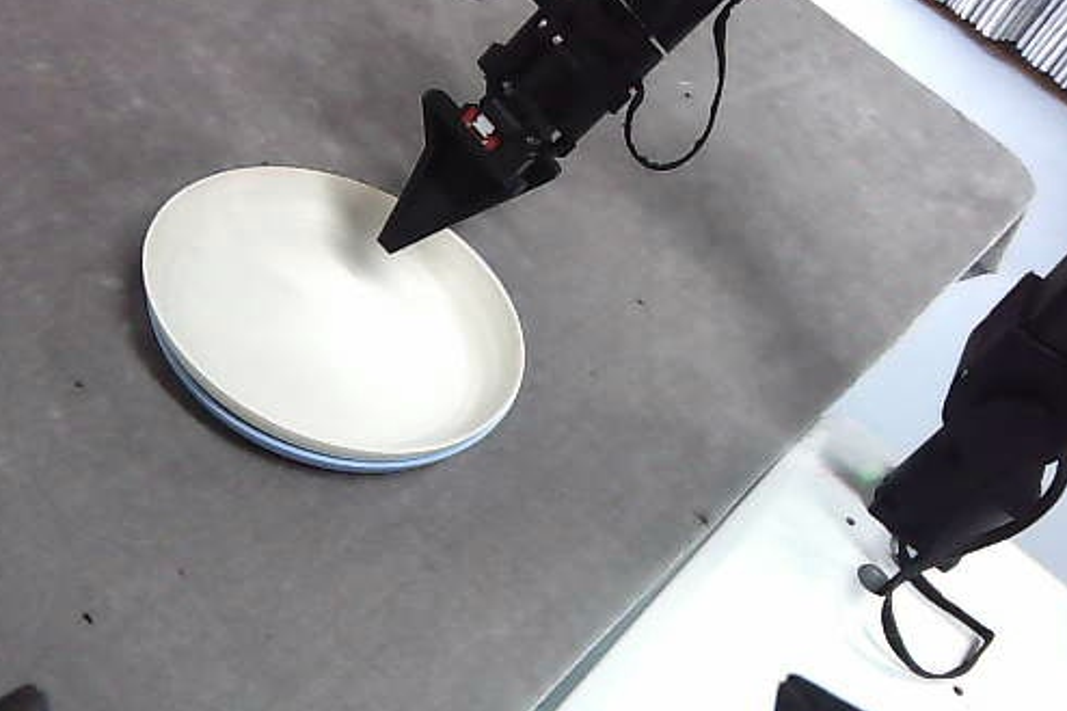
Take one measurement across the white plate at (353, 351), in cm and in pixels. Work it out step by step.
Physical size ≈ 20.0 cm
Opposite edges: (158, 212), (499, 417)
Apparent size = √((499 - 158)² + (417 - 212)²) = 398 px
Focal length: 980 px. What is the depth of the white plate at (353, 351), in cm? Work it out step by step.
Distance = focal length · physical size / apparent size = 980 · 20.0 / 398 = 49.2 cm
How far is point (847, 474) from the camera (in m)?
0.584
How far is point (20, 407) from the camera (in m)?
0.453
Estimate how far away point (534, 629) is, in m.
0.468
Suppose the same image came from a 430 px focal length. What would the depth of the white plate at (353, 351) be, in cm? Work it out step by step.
Distance = focal length · physical size / apparent size = 430 · 20.0 / 398 = 21.6 cm
